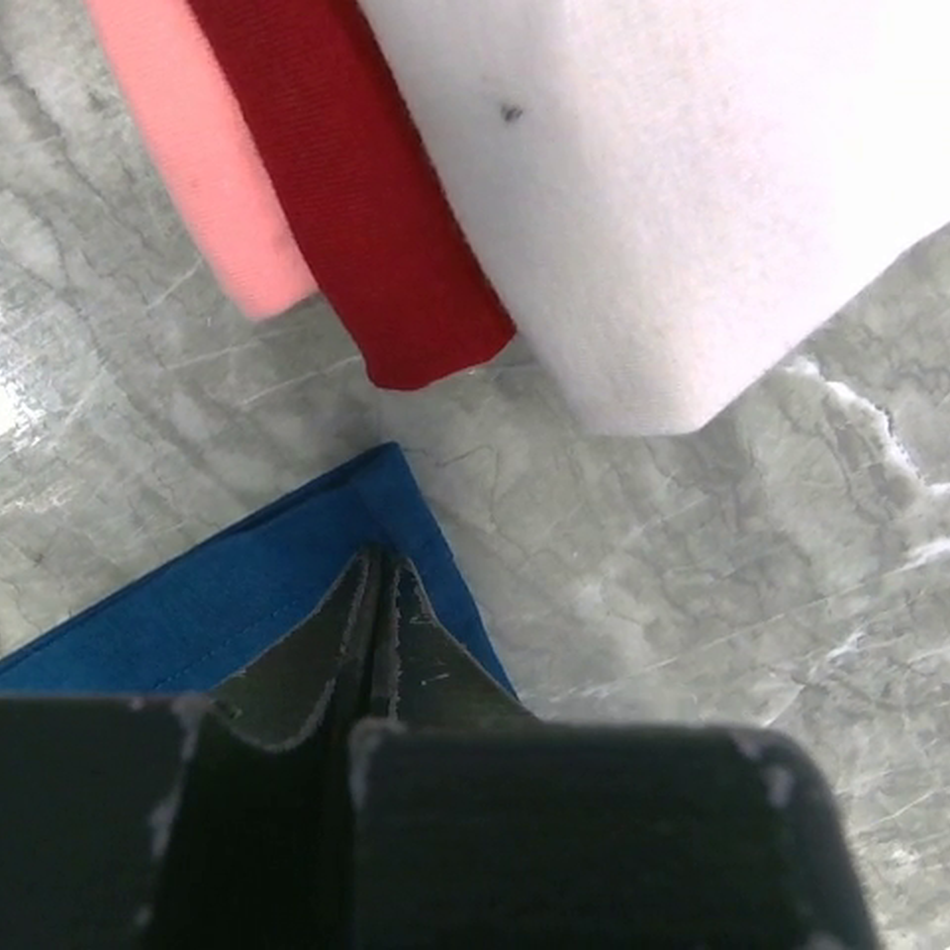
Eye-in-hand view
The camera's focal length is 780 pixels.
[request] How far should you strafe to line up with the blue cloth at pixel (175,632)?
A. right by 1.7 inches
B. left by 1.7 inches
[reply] B
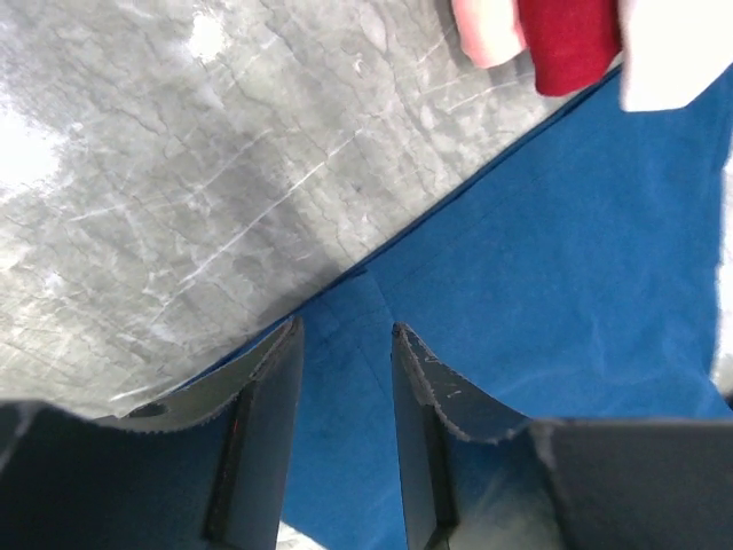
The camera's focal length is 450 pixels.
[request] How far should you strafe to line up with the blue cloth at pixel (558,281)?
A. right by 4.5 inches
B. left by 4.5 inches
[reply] A
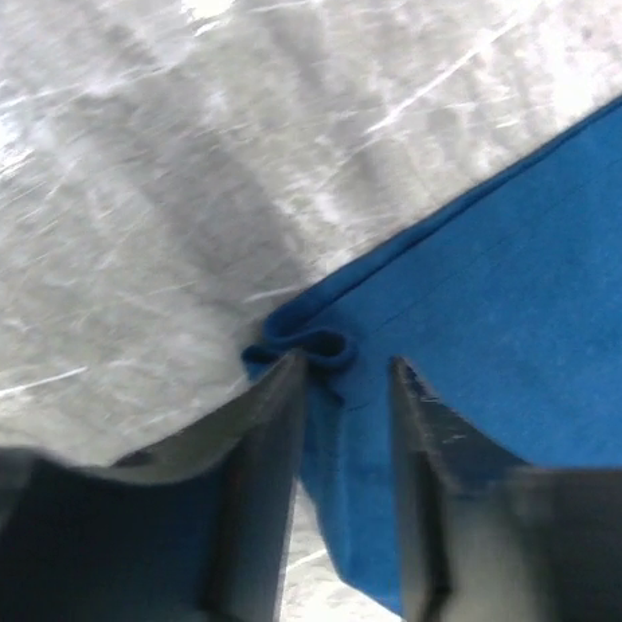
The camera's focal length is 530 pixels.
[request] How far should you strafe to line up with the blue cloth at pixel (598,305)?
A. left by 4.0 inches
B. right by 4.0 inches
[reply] B
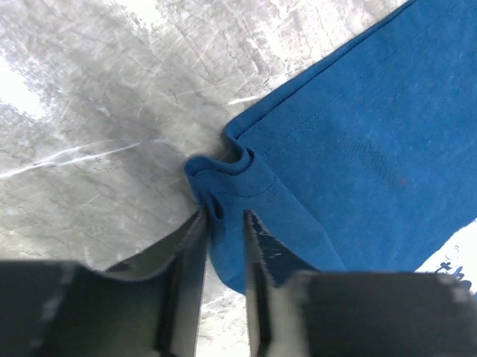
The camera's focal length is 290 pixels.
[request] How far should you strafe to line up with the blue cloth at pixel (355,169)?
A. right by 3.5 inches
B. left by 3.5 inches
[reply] A
